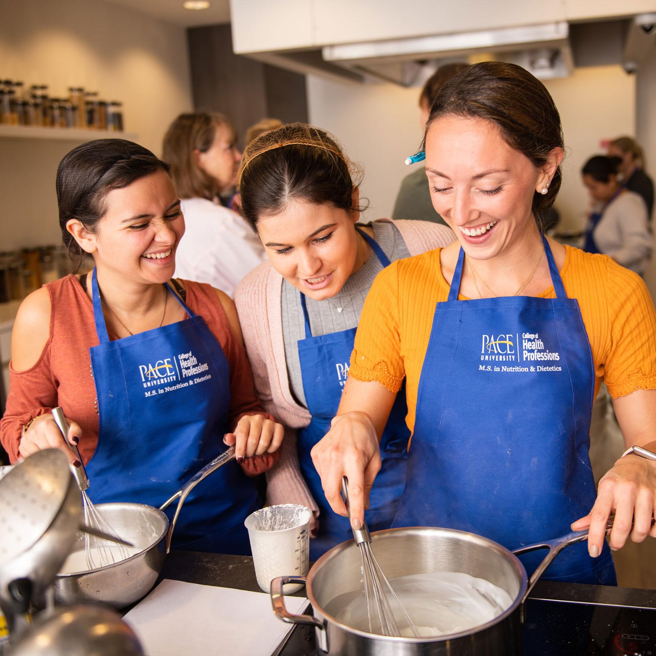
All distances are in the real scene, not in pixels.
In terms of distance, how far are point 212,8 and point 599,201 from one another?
271 cm

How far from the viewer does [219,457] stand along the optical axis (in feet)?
3.78

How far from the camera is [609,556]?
1.13m

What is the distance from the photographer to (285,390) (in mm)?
1400

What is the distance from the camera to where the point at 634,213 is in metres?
3.78

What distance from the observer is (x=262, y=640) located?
0.85 metres

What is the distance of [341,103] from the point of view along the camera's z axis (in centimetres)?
455

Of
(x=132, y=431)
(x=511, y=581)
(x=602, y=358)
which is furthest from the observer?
(x=132, y=431)

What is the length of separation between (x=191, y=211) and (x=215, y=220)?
0.34ft

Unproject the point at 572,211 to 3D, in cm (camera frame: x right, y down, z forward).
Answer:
(176, -84, 497)

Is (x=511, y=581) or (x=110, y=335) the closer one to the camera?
(x=511, y=581)

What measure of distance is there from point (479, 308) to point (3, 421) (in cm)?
89

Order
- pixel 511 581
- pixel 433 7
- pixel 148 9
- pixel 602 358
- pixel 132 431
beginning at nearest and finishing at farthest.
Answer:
1. pixel 511 581
2. pixel 602 358
3. pixel 132 431
4. pixel 433 7
5. pixel 148 9

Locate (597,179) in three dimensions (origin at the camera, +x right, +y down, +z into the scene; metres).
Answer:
(1.54, -0.85, 3.94)

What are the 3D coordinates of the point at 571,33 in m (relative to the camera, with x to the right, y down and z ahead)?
(1.21, -1.46, 3.42)

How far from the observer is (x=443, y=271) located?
1189 millimetres

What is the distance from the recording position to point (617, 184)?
4117mm

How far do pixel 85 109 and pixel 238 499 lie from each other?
3.08 meters

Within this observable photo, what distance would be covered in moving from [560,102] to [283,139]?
393 centimetres

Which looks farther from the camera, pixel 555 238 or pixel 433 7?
pixel 555 238

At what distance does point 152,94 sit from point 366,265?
3.71m

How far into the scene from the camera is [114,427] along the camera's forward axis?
127 centimetres

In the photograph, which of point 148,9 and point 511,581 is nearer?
point 511,581
